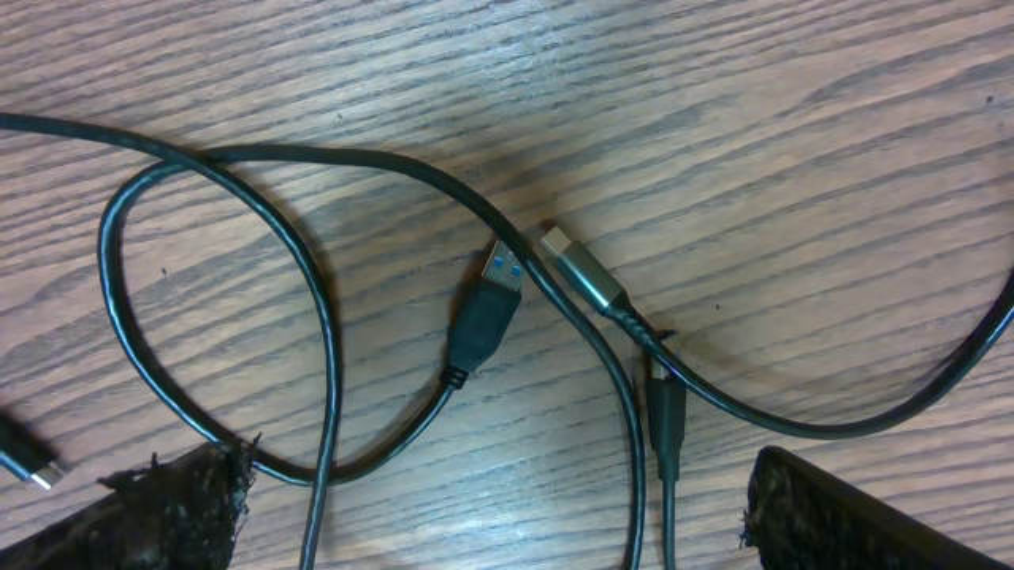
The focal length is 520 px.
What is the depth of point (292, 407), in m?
0.169
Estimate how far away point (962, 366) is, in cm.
16.6
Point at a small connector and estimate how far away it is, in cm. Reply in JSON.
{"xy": [491, 303], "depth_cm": 15.3}
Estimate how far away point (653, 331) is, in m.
0.155
